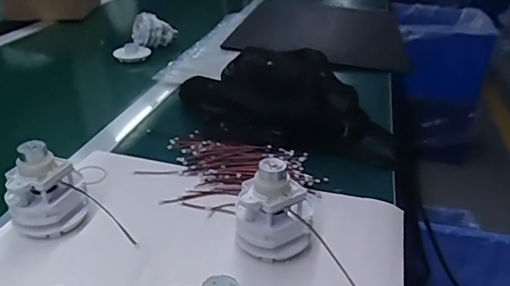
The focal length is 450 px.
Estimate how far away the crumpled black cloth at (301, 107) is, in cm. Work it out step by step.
Opposite edges: (179, 86), (395, 153)
True size ≈ 29.9 cm
Apparent size = √((395 − 179)² + (153 − 86)²) = 226 px
Distance = focal length × true size / apparent size = 450 × 29.9 / 226 = 59.5 cm
